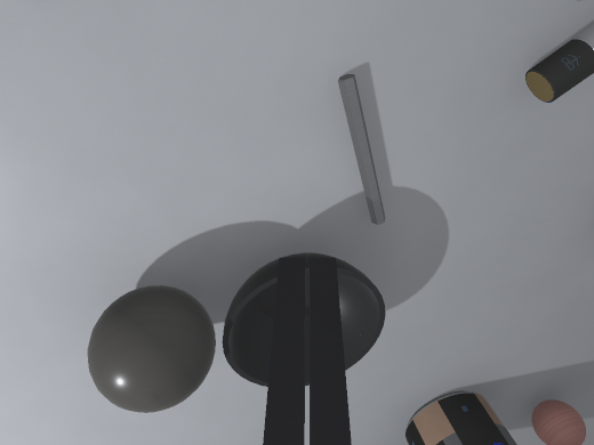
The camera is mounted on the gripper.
What depth would a depth sensor at the camera report for the spot at pixel (x=304, y=99)? Round it.
7 inches
How far into the scene is the spot at pixel (x=560, y=26), counting from the camera? Round it.
7 inches
What's the distance from my viewpoint to the ball at (x=151, y=348)? Round it.
7 inches
From where the camera is, is the spot at pixel (x=338, y=161) the more distant one compared to the bowl at (x=259, y=318)?
no
Judging from the image, how far is the bowl at (x=259, y=318) from the spot at pixel (x=536, y=181)? Round it.
7 inches
